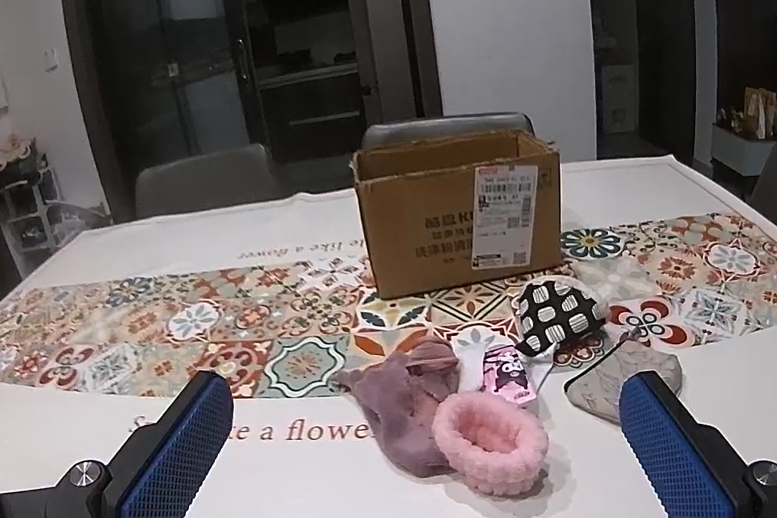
More than 20 inches wide: is that true of the brown cardboard box @ 416,188?

nope

dist the brown cardboard box @ 416,188 to the mauve fluffy sock @ 399,395? Give it in inches. Round it. Write numbers in words.

nine inches

Estimate how far from the lens the patterned tile runner @ 697,278 is. Give it in inches. Round it. Write numbers in words.

twenty inches

